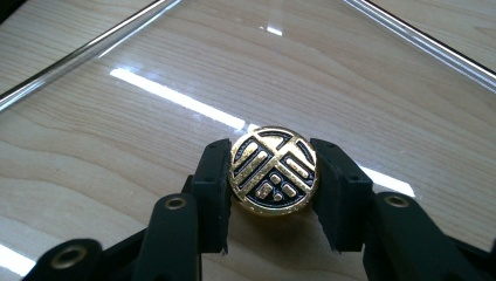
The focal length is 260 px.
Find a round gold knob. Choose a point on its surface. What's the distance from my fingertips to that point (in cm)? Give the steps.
Where the fingertips would meet: at (267, 155), depth ≈ 11.2 cm
Round gold knob: at (273, 164), depth ≈ 8.8 cm
Forward = object depth - fingertip depth = 8.8 - 11.2 = -2.4 cm
Right of the fingertips ≈ 0.0 cm
Down from the fingertips ≈ 0.2 cm
Total distance = √(forward² + right² + down²) = √((-2.4)² + 0.0² + 0.2²) = 2.4 cm
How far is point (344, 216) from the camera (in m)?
0.07
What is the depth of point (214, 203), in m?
0.07
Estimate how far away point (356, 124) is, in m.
0.13
